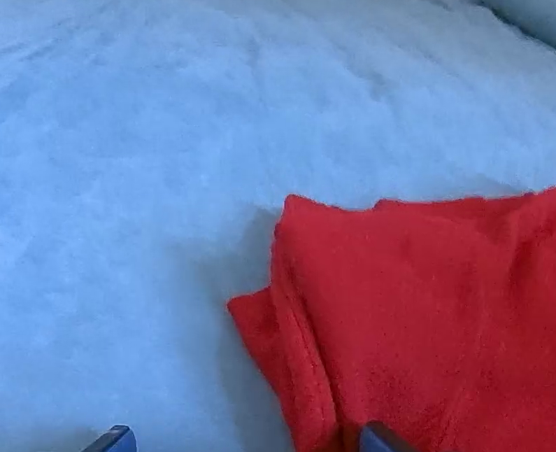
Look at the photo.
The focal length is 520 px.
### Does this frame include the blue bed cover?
Yes

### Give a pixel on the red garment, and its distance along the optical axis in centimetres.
x=519, y=350, 16.7 centimetres

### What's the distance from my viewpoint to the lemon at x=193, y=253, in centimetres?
I can't spot any lemon.

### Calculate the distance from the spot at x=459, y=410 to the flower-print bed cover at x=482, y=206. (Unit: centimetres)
This photo doesn't show any flower-print bed cover.

